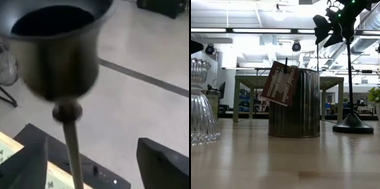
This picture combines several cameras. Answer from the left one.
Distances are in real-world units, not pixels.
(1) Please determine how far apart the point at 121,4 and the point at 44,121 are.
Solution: 1.82 m
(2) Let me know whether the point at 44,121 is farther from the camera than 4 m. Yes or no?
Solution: no
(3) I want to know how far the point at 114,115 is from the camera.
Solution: 1.60 m
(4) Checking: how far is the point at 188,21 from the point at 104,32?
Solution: 0.86 m
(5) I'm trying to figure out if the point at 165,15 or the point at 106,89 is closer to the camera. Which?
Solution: the point at 106,89
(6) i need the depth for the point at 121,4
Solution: 2.75 m
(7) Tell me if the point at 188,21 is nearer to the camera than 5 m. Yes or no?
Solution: yes
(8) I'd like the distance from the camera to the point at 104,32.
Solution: 2.34 m
